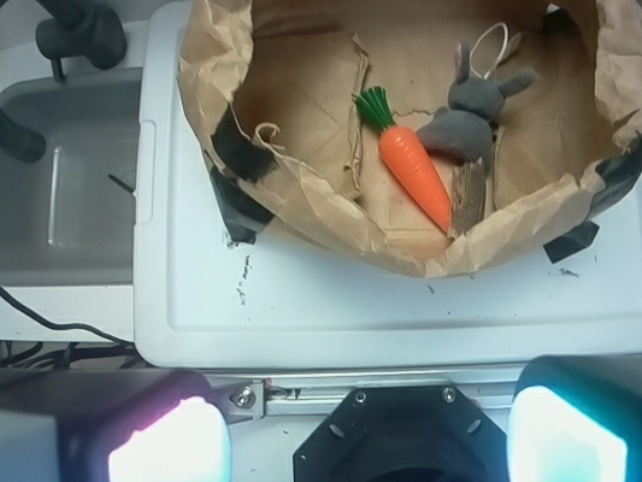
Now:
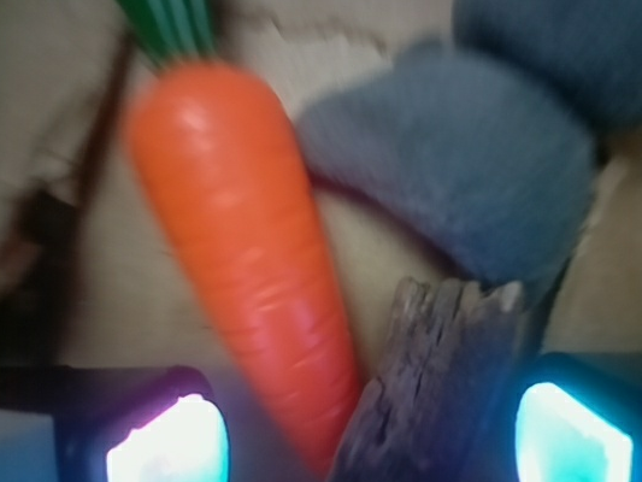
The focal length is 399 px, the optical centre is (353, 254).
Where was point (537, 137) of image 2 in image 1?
[474, 123]
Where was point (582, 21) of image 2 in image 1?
[476, 98]
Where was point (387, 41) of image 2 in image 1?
[429, 111]
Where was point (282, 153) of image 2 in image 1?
[418, 142]
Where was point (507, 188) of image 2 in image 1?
[471, 135]
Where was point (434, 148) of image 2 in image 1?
[453, 131]
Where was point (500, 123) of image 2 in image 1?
[466, 122]
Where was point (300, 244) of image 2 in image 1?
[427, 162]
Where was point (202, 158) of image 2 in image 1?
[402, 146]
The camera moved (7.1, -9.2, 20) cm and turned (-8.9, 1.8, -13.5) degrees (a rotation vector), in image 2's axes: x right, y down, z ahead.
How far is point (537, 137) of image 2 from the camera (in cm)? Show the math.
In image 1: (474, 123)
Lens distortion: small
With the camera's turn undone = (474, 123) rotated by (8.9, -1.8, 13.5) degrees = (503, 86)
Disparity in y = 86 - 137 = -51 px
Pixels from centre = 86 - 254 = -168 px
Depth = (focal length · move down - pixels from centre · move ahead) / disparity = (399 · (-9.2) - (-168) · 20) / (-51) = (-3670.8 - (-3360)) / (-51) = -310.8 / (-51) = 6.1 cm
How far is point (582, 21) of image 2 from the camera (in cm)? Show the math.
In image 1: (476, 98)
Lens distortion: too large to triangulate
Estimated depth ≈ 4.9 cm
